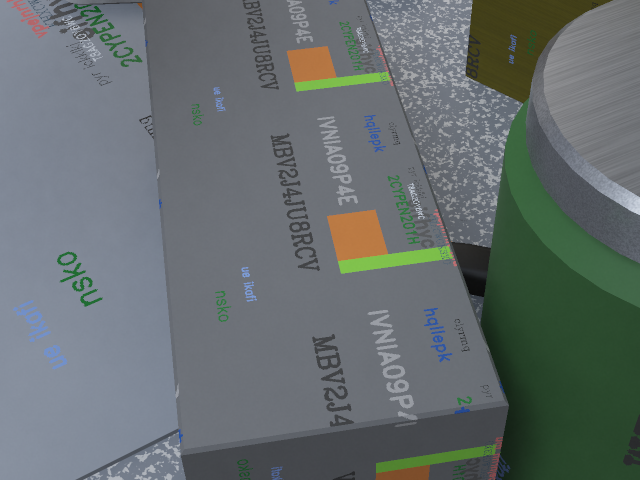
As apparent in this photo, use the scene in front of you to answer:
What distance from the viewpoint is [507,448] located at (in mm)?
255

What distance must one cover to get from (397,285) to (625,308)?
55mm

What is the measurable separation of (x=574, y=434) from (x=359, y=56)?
123 mm

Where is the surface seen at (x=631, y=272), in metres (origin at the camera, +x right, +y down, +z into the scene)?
(0.058, 0.006, 0.194)

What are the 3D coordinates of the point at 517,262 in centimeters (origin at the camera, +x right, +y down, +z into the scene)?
(4.1, 0.5, 21.9)

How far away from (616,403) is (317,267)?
7.1cm

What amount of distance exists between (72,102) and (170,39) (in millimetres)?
105

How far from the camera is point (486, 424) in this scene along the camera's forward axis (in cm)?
21.6

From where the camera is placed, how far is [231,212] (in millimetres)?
251

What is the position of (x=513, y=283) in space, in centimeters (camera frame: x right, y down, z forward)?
(4.1, 0.9, 22.4)

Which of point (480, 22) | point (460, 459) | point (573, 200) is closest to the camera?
point (573, 200)

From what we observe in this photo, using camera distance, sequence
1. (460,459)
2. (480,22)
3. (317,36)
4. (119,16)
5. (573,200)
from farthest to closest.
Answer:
1. (119,16)
2. (480,22)
3. (317,36)
4. (460,459)
5. (573,200)

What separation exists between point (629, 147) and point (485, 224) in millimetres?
153

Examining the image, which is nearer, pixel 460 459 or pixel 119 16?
pixel 460 459

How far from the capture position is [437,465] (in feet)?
0.735

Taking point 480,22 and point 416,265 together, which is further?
point 480,22

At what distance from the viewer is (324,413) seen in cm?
21.0

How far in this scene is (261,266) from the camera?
23.9 cm

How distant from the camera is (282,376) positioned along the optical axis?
217 millimetres

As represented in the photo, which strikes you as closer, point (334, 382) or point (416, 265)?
point (334, 382)

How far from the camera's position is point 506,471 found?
0.857 ft

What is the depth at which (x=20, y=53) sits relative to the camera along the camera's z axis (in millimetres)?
416

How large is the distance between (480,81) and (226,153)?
0.528 feet
